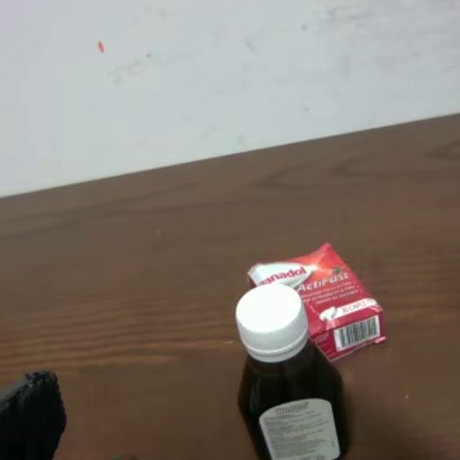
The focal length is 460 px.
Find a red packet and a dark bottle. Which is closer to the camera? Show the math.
Red packet: at (343, 311), depth ≈ 29.4 cm
Dark bottle: at (290, 388), depth ≈ 20.6 cm
Comparison: 20.6 < 29.4
Closer to the camera: dark bottle
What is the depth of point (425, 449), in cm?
24.3
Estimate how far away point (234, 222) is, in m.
0.476
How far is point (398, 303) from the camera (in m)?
0.336
